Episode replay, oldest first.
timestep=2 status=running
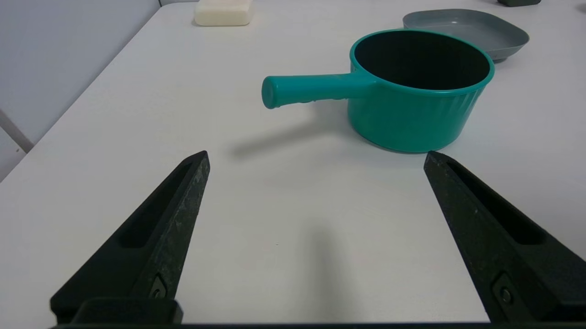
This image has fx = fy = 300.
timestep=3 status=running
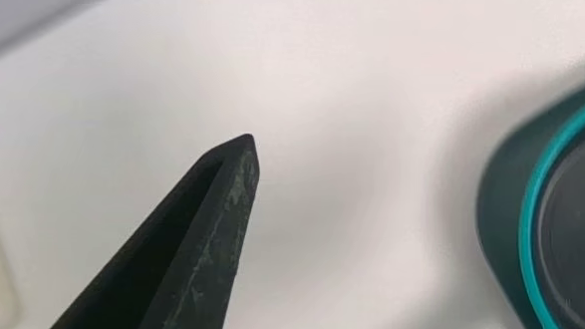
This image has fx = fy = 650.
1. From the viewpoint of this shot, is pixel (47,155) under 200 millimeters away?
no
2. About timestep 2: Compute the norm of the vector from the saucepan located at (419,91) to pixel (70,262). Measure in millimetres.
261 millimeters
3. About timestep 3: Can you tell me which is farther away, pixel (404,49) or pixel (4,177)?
pixel (4,177)
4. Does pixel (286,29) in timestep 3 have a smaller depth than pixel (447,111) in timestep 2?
no
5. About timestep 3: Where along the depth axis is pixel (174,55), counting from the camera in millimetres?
345 millimeters
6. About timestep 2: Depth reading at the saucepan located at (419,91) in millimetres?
204 millimeters
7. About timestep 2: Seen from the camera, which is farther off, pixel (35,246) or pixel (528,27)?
pixel (528,27)
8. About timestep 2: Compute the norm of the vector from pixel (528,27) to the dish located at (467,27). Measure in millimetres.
98 millimeters
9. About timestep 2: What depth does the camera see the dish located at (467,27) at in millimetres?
415 millimeters
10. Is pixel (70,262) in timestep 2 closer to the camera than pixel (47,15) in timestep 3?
yes
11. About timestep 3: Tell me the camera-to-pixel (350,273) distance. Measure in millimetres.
303 millimeters
